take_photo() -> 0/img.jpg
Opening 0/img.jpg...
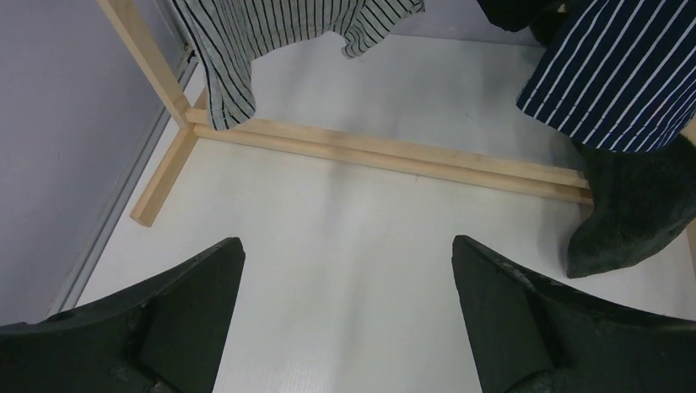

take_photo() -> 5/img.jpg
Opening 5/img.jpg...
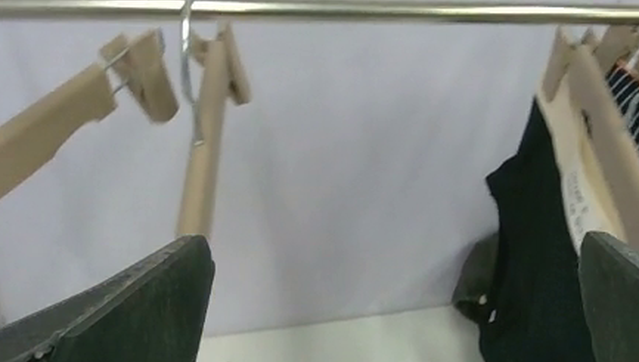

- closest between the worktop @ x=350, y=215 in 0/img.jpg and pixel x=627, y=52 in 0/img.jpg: Pixel x=627, y=52 in 0/img.jpg.
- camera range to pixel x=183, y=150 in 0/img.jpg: 447 mm.
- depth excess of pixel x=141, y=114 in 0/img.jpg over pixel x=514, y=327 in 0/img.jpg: 419 mm.
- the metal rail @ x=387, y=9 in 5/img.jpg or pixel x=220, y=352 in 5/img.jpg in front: The metal rail @ x=387, y=9 in 5/img.jpg.
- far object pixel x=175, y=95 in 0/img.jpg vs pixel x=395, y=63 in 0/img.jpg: Pixel x=395, y=63 in 0/img.jpg.
